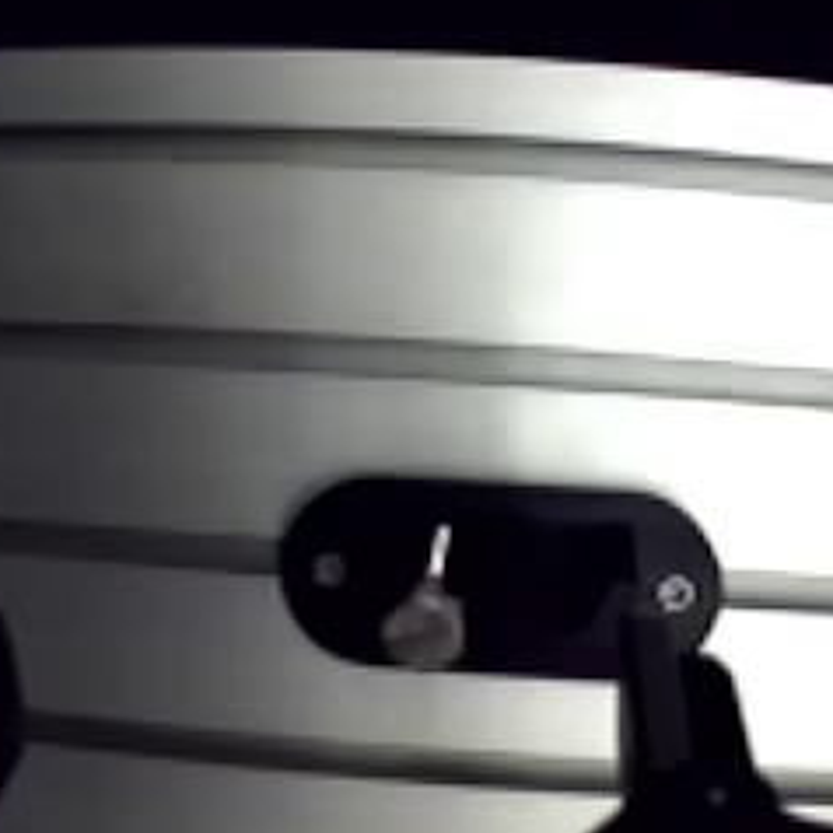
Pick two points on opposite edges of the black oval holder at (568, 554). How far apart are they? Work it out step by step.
Physical span ≈ 10.4 cm
Edges: (280, 565), (723, 593)
Apparent span = √((723 - 280)² + (593 - 565)²) = 444 px
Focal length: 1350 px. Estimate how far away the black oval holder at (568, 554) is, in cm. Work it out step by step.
Distance = focal length · physical span / apparent span = 1350 · 10.4 / 444 = 31.6 cm
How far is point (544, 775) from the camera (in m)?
0.339
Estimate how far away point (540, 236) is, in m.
0.313
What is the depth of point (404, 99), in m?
0.309
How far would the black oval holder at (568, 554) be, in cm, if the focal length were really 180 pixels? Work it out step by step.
Distance = focal length · physical span / apparent span = 180 · 10.4 / 444 = 4.2 cm
